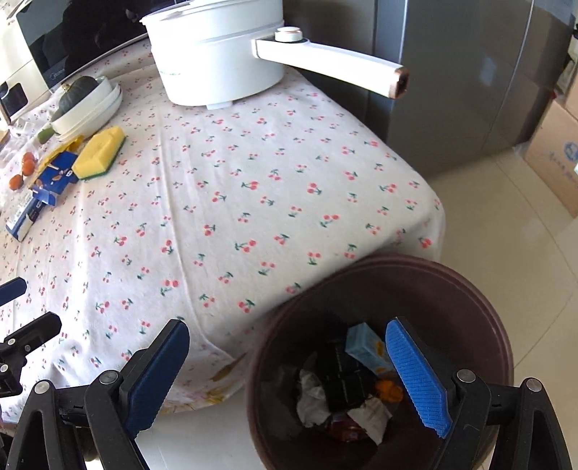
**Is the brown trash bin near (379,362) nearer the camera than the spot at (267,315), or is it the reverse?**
The spot at (267,315)

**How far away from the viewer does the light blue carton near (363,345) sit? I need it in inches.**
13.3 in

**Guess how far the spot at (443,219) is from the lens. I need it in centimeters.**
23.7 cm

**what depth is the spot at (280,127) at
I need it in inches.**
11.7 in

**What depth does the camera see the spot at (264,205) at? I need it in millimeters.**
229 mm

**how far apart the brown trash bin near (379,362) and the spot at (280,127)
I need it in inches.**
14.7 in

